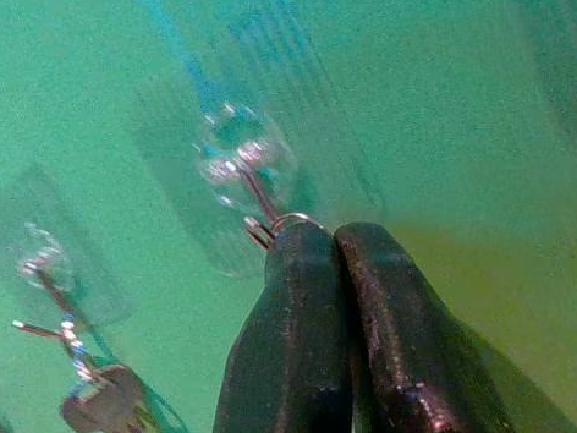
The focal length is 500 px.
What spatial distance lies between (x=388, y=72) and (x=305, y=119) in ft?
0.068

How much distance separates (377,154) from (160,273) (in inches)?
2.96

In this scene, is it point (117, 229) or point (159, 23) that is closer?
point (159, 23)

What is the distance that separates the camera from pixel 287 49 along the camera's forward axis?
0.102 meters

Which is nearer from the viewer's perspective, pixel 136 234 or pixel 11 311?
pixel 136 234

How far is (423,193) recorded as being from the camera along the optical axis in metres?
0.102

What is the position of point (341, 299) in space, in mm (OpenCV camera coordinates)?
(8, 13, 75)

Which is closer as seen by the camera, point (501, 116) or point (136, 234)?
point (501, 116)

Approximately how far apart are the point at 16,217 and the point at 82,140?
0.148ft

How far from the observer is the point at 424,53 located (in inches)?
3.61

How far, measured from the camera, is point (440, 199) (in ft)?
0.332

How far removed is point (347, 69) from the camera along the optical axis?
0.325 ft

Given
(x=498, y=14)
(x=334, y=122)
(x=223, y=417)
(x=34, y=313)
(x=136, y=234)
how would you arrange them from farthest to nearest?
(x=34, y=313) > (x=136, y=234) > (x=334, y=122) > (x=498, y=14) > (x=223, y=417)

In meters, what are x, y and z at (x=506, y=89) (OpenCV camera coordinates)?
(0.039, -0.023, 0.088)

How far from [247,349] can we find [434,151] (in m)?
0.056

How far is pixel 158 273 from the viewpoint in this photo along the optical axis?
14.5cm

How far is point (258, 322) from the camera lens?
7.0cm

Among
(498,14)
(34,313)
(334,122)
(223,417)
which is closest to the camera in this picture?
(223,417)

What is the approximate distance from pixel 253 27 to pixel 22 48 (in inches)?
2.72

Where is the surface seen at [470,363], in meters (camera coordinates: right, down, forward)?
(0.024, 0.020, 0.066)

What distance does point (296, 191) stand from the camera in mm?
115

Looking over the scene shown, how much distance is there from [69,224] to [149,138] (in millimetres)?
46

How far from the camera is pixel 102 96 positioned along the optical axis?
127mm
